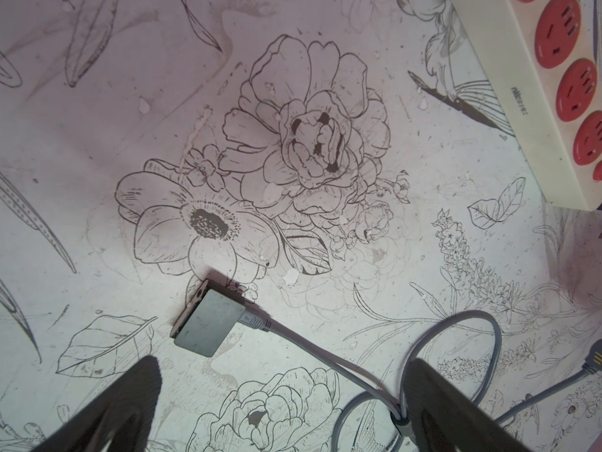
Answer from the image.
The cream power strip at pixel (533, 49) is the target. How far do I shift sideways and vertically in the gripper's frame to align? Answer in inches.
right by 6.0in / up by 4.2in

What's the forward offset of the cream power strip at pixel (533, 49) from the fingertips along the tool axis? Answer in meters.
0.125m

